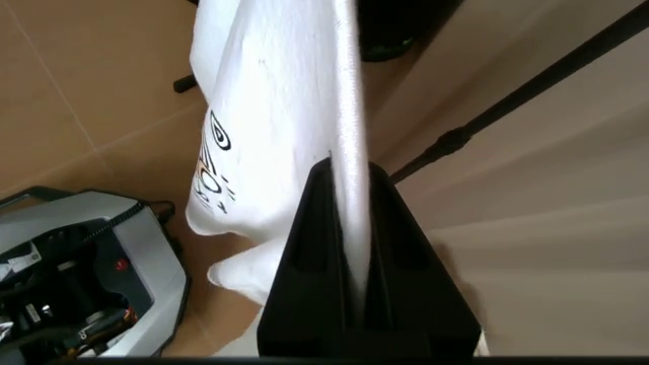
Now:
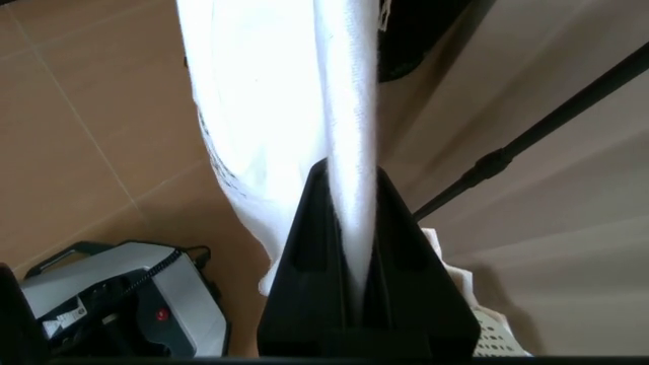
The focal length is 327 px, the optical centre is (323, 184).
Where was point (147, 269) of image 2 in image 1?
[107, 219]
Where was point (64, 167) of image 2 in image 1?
[20, 107]
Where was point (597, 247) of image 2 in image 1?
[541, 231]
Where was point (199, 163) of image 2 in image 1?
[169, 117]
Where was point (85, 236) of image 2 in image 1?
[42, 181]
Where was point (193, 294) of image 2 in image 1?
[154, 247]
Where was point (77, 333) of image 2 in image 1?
[31, 277]
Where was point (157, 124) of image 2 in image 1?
[126, 71]
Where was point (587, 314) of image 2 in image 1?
[524, 291]
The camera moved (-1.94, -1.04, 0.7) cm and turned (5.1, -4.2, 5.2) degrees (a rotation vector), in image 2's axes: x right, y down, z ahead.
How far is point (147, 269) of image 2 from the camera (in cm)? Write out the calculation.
In image 1: (107, 219)
Lens distortion: small
With the camera's turn undone = (107, 219) rotated by (-5.1, 4.2, -5.2) degrees = (142, 265)
Disparity in x = 142 − 147 = -5 px, too small to triangulate
Estimated depth ≈ 89.1 cm
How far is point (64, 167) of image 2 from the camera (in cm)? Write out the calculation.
In image 1: (20, 107)
Lens distortion: too large to triangulate
Estimated depth ≈ 110.9 cm
